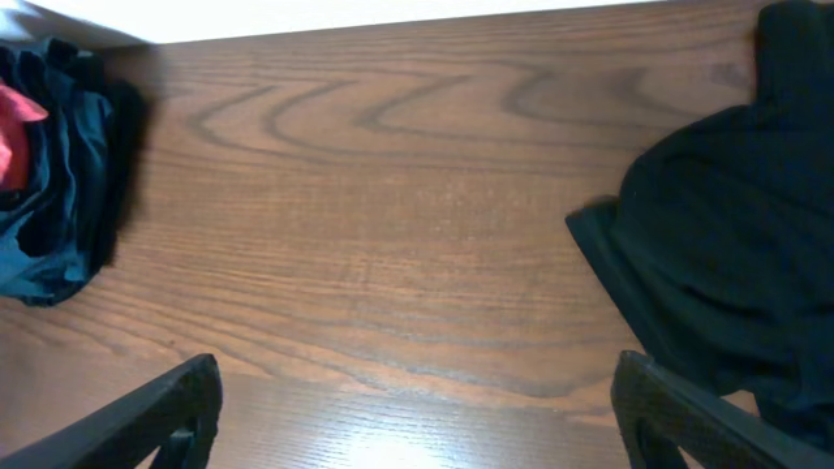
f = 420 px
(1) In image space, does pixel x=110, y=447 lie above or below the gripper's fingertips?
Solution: In the photo, pixel x=110, y=447 is below the gripper's fingertips.
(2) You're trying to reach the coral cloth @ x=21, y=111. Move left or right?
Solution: Going by the photo, left.
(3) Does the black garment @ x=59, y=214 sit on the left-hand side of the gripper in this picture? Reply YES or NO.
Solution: YES
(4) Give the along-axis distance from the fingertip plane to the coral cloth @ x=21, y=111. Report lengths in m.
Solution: Around 0.294m to go.
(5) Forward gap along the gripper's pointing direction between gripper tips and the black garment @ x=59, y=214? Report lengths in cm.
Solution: I'd say 27.9cm.
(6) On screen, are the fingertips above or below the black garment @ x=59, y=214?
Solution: The fingertips appear below the black garment @ x=59, y=214 in the image.
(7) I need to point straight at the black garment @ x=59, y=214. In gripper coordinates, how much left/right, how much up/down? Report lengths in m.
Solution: It's 0.324m left and 0.072m down.
